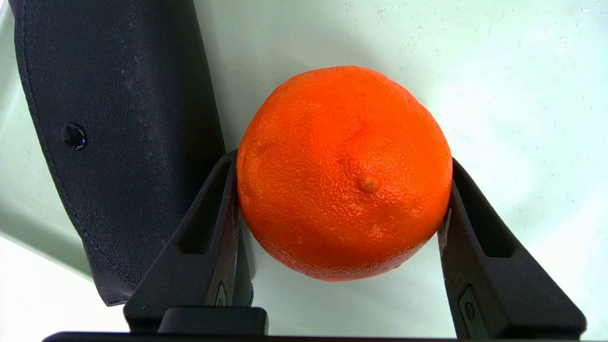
**Question:** Please report the distance between the lens and the round orange dimpled fruit located at x=345, y=173.
(A) 5.9 inches (B) 3.1 inches (C) 11.1 inches
**Answer:** (B) 3.1 inches

**Question:** Tell me the distance between the camera and the surface at x=543, y=109.
(A) 2.7 inches (B) 11.8 inches (C) 5.6 inches
**Answer:** (C) 5.6 inches

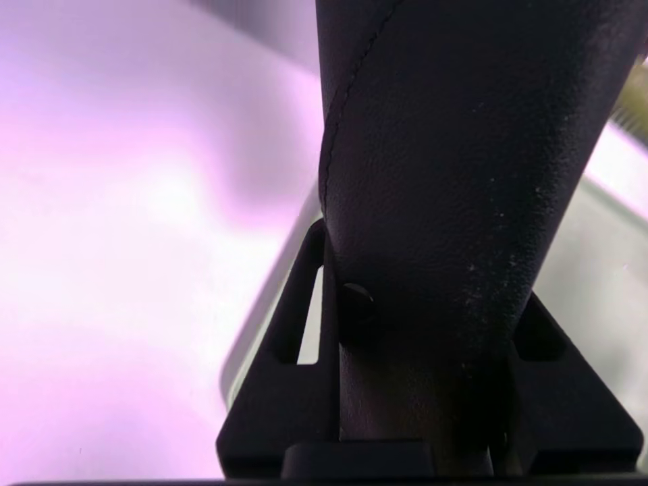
**Question:** Please report the distance between the lens and the surface at x=115, y=308.
(A) 21.6 inches (B) 5.1 inches (C) 10.5 inches
**Answer:** (C) 10.5 inches

**Question:** Tell me the distance between the camera and the case located at x=458, y=169.
(A) 2.6 inches (B) 5.8 inches (C) 1.2 inches (D) 0.6 inches
**Answer:** (A) 2.6 inches

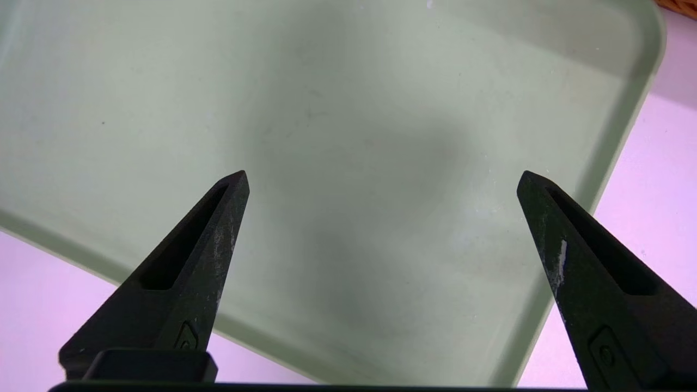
**Question:** Please report the distance between the lens and the surface at x=97, y=275.
(A) 3.9 inches (B) 5.8 inches (C) 12.6 inches (D) 8.5 inches
**Answer:** (D) 8.5 inches

**Question:** Tell me the distance between the camera and the green tray located at x=348, y=109.
(A) 0.9 inches (B) 1.9 inches (C) 4.0 inches (D) 8.3 inches
**Answer:** (D) 8.3 inches

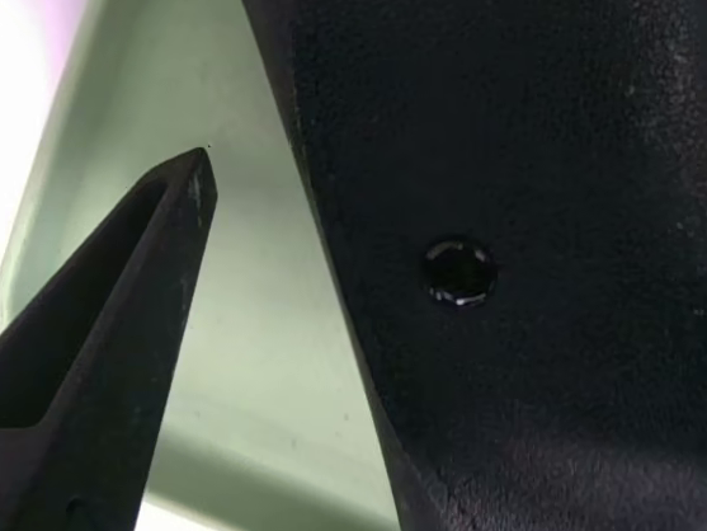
**Question:** Please report the distance between the lens and the case located at x=527, y=60.
(A) 2.2 inches (B) 3.8 inches
**Answer:** (B) 3.8 inches

**Question:** Tell me the distance between the camera and the surface at x=557, y=57.
(A) 6.8 inches (B) 22.5 inches (C) 12.4 inches (D) 3.8 inches
**Answer:** (D) 3.8 inches

